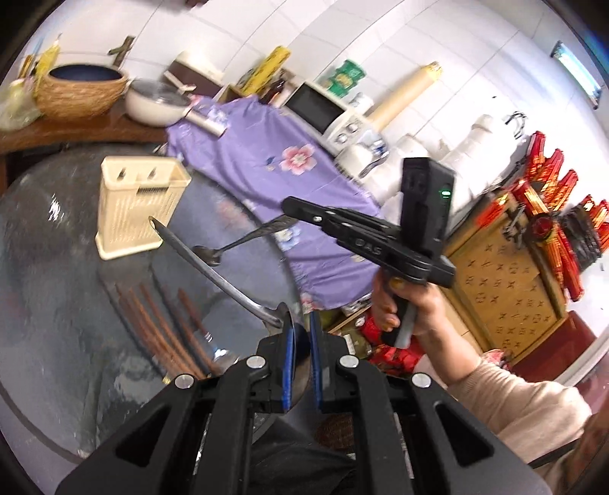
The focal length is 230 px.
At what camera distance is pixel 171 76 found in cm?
58.0

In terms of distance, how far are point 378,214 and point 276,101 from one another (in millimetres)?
843

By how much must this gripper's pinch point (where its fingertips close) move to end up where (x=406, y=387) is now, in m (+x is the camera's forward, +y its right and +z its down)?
(-0.064, 0.036, 0.011)

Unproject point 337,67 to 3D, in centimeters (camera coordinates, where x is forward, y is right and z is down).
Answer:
(103.2, 19.8, -111.5)

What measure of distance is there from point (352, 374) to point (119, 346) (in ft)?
1.113

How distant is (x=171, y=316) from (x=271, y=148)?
93.3 cm

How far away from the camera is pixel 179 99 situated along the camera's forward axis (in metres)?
0.646

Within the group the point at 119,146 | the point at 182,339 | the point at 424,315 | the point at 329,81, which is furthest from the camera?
the point at 329,81

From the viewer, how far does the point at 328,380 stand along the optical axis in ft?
0.242

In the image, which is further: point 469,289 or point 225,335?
point 469,289

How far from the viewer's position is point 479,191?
2.490 ft

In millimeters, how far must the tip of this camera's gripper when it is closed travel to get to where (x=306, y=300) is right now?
911

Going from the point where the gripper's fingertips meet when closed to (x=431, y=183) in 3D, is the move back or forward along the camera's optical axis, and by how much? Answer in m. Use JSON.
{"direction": "forward", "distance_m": 0.035}

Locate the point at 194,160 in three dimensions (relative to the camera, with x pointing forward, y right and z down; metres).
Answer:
(0.796, -0.432, -0.382)

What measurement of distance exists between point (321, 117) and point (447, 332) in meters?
1.111

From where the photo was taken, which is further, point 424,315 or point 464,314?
point 464,314

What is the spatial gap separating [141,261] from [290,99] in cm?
114.9

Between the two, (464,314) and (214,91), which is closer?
(464,314)

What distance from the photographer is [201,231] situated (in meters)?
0.513

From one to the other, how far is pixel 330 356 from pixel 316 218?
15.4 cm

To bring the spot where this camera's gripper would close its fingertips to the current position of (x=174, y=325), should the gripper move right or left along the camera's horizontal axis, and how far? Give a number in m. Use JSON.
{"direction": "left", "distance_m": 0.210}

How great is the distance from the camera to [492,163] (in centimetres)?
67.5

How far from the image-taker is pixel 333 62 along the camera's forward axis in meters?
0.995

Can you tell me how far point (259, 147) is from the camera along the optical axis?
100.7cm

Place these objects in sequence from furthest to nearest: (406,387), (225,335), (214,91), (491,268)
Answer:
(214,91)
(491,268)
(225,335)
(406,387)

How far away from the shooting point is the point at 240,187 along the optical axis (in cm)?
89.5

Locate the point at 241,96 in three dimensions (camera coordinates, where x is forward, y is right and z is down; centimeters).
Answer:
(108.9, -36.0, -92.9)
